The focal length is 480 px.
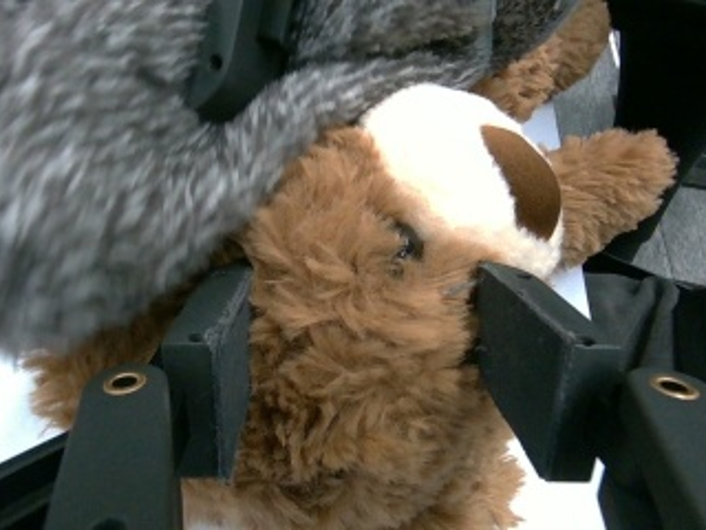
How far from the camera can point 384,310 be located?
0.097 meters

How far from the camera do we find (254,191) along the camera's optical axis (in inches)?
3.57

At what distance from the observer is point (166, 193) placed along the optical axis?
8.1 cm

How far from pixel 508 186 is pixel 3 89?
3.31 inches

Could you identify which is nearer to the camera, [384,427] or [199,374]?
[199,374]

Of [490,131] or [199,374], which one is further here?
[490,131]

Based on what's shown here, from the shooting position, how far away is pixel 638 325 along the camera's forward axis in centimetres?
33.4

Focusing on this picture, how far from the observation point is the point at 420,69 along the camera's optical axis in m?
0.106

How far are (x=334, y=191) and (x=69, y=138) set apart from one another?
4.8 centimetres

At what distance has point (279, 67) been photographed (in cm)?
9.9

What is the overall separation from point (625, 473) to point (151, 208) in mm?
81

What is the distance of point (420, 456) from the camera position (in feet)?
0.298

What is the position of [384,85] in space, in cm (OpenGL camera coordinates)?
(0.7, 3.9, -10.4)

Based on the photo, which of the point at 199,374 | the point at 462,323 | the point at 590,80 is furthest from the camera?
the point at 590,80

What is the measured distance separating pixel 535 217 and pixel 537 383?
34mm

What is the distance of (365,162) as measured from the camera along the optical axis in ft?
0.324

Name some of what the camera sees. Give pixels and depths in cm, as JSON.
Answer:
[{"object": "bear", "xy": [354, 332], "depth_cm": 9.6}]

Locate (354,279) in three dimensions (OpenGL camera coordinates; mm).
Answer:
(0, -3, -97)
